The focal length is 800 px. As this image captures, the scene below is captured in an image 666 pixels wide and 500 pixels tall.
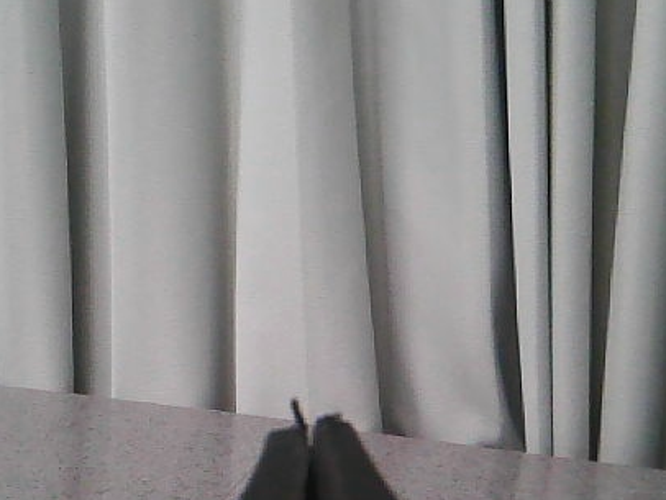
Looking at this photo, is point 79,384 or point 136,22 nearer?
point 136,22

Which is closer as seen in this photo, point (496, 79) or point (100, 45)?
point (496, 79)

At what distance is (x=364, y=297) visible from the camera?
2.175 ft

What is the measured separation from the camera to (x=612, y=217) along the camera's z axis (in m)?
0.627

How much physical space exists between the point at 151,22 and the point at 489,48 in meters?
0.278

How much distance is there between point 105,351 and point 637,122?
19.19 inches

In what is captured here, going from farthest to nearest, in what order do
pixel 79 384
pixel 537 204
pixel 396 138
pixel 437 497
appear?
1. pixel 79 384
2. pixel 396 138
3. pixel 537 204
4. pixel 437 497

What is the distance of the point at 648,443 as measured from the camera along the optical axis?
632 millimetres

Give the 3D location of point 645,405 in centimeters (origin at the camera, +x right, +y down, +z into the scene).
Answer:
(24.1, 12.1, 62.8)

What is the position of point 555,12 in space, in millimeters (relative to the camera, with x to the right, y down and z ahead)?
(164, -176, 606)

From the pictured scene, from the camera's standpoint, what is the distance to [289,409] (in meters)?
0.673

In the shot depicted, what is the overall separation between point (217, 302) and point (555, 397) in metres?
0.295

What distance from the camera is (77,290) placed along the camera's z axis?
738mm

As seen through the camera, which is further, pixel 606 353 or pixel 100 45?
pixel 100 45

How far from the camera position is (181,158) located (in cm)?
69.0

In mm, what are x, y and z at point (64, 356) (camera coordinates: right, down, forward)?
(-245, 97, 728)

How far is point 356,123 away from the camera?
2.208 feet

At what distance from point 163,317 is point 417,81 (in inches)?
11.60

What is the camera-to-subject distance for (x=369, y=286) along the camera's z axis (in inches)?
26.57

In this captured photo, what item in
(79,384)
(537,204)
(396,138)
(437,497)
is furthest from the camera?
(79,384)

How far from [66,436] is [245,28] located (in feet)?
1.162

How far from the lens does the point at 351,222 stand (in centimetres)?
65.5

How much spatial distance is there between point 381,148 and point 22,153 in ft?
1.025
